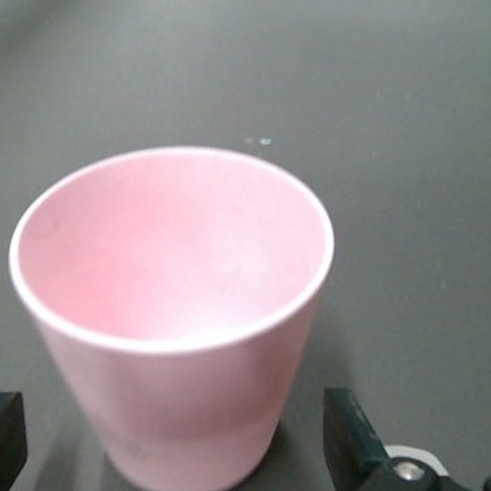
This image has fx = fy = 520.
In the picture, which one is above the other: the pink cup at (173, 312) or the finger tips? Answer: The pink cup at (173, 312).
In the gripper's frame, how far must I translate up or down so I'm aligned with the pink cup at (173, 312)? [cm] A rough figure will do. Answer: Up: 3 centimetres.
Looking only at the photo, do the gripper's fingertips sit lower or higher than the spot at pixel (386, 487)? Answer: Higher.
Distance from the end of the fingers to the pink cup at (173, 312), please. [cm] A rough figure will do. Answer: Roughly 4 centimetres.
